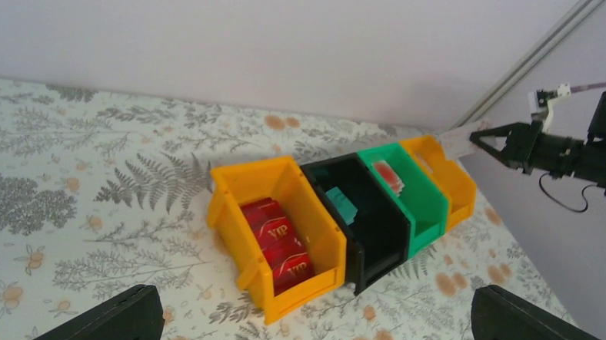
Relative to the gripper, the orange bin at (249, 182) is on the left.
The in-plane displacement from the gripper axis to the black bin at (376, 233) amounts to 95 millimetres right and 221 millimetres down.
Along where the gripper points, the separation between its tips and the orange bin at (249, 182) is 323 millimetres.
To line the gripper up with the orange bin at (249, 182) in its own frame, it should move 87 millimetres left and 112 millimetres down.
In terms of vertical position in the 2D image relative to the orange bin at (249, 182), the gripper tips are further down.
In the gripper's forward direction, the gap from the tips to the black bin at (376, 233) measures 370 millimetres.
